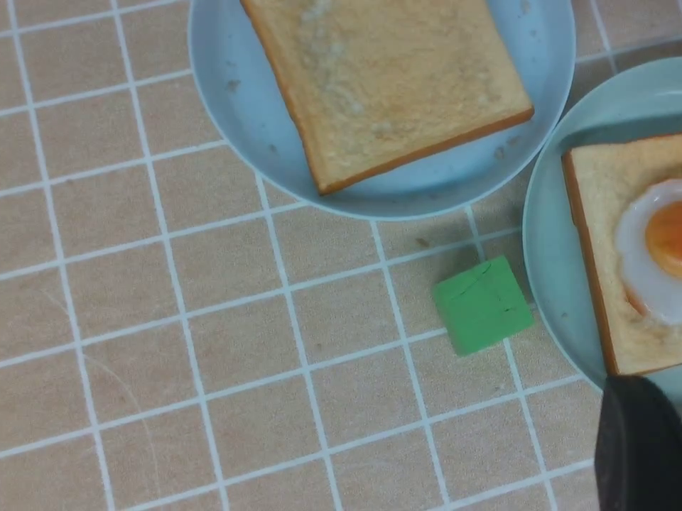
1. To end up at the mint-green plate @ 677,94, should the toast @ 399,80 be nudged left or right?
right
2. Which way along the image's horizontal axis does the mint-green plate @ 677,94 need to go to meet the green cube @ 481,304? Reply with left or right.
left
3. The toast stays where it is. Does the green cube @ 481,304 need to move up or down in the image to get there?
up
